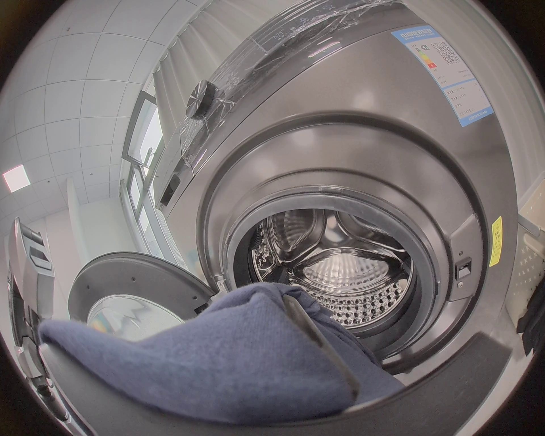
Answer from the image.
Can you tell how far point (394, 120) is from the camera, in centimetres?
~8.5 centimetres
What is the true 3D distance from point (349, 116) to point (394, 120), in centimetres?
~3.8 centimetres
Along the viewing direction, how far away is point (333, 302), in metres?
~0.417 metres
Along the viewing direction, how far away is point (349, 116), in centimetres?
~10.3 centimetres
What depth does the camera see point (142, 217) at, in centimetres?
~238.3 centimetres
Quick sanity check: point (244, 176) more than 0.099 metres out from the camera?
yep
